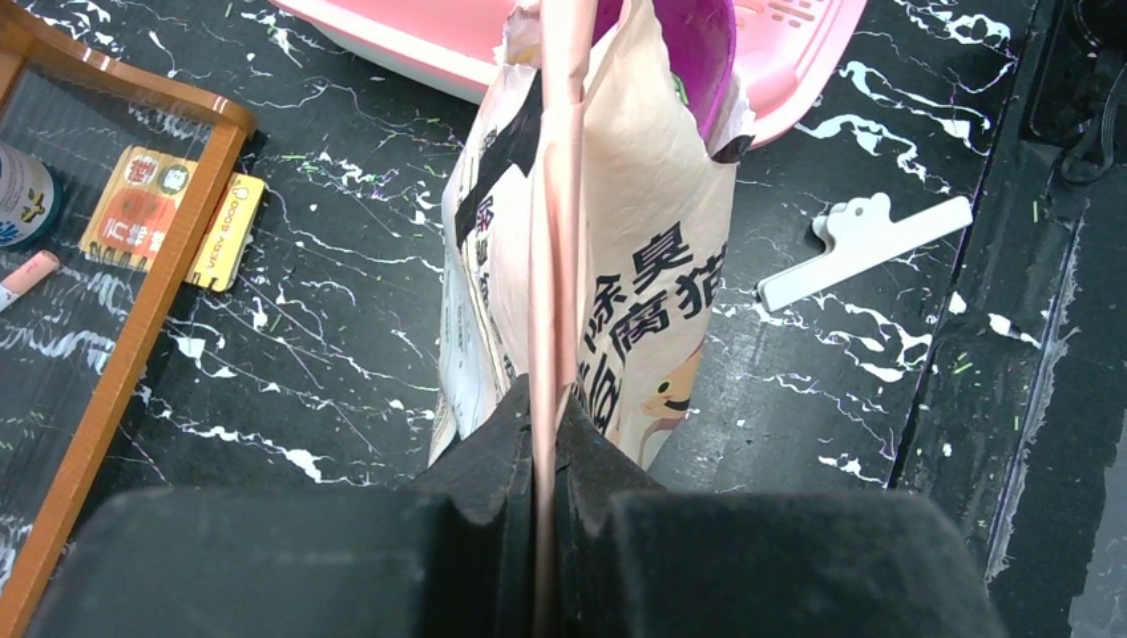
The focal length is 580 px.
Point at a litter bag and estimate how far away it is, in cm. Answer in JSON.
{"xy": [663, 118], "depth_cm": 14.1}
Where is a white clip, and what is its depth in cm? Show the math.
Position in the image: (867, 239)
Edge pixels: (844, 204), (872, 266)
Span in the image = √((872 - 844)² + (266 - 204)²) = 68 px
True span ≈ 4.4 cm
Distance from the camera = focal length · true span / span in the image = 580 · 4.4 / 68 = 37.5 cm
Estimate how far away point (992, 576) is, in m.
0.342
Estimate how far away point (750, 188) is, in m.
0.385
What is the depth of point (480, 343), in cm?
17.8
